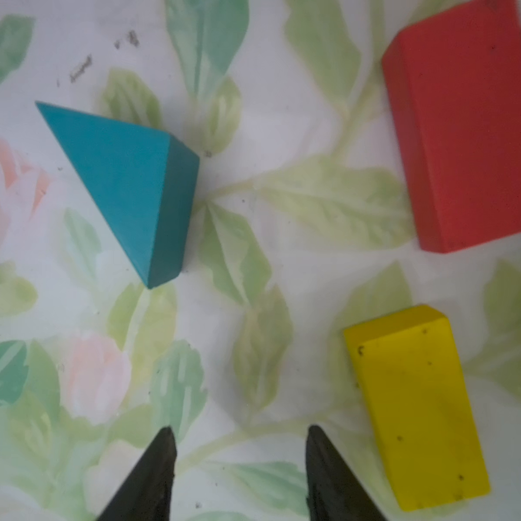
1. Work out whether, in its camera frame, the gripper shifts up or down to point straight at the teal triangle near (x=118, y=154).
up
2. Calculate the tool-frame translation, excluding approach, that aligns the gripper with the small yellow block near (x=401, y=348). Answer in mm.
right: 53, then up: 24
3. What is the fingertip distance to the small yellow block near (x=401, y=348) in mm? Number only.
59
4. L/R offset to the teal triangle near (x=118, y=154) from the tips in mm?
left: 35
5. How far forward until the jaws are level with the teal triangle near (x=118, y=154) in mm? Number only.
24
